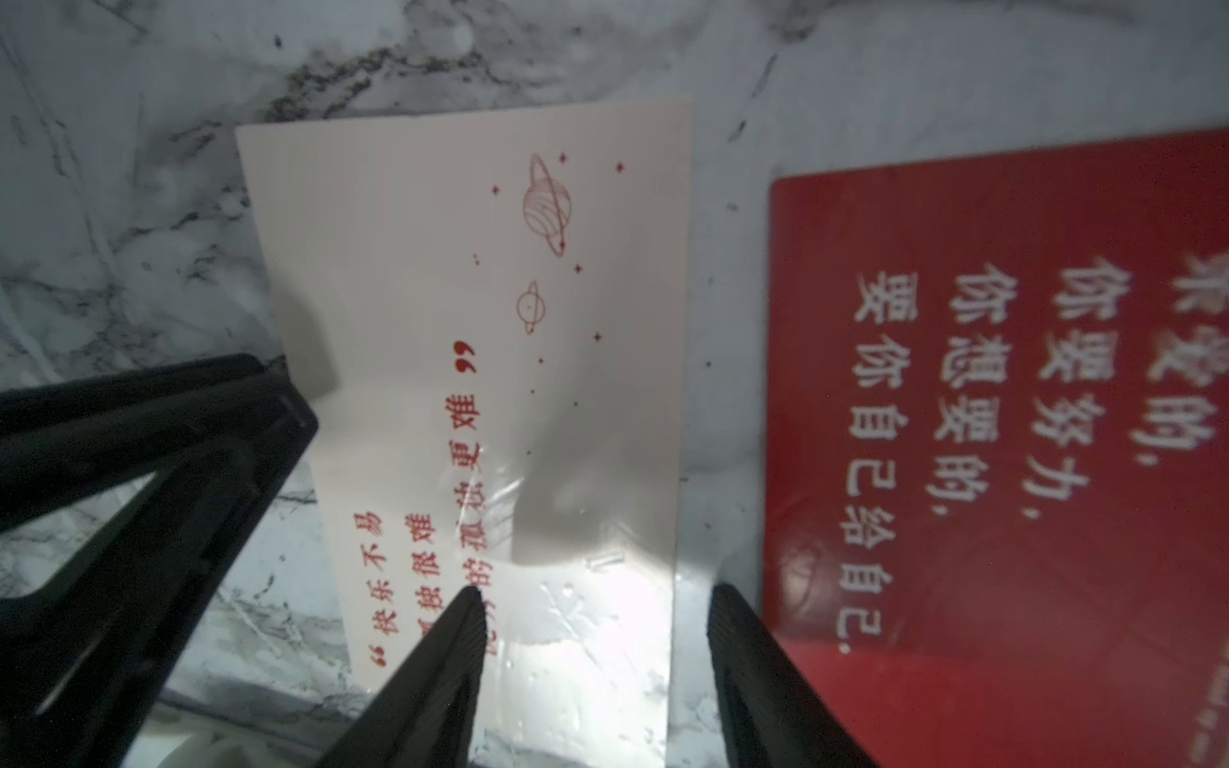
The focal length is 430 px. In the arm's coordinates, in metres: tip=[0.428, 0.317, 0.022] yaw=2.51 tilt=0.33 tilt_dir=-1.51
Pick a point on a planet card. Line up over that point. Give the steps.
Planet card: pixel (478, 319)
Going straight down, the gripper lands at: (608, 591)
Error right in the image ≈ -0.029 m
Error up in the image ≈ 0.060 m
Image right, in the arm's axes = (cos(yaw), sin(yaw)) = (cos(2.51), sin(2.51)) = (-0.807, 0.590)
Image up, in the arm's axes = (-sin(yaw), cos(yaw)) = (-0.590, -0.807)
Move = error right × image right + error up × image up = -0.029 × (-0.807, 0.590) + 0.060 × (-0.590, -0.807) = (-0.012, -0.066) m
New position = tip + move = (0.428, 0.317) + (-0.012, -0.066) = (0.416, 0.251) m
Distance to move = √((-0.012)² + (-0.066)²) = 0.067 m
Already lined up (within 0.02 m)? 0.067 ≥ 0.02, so no
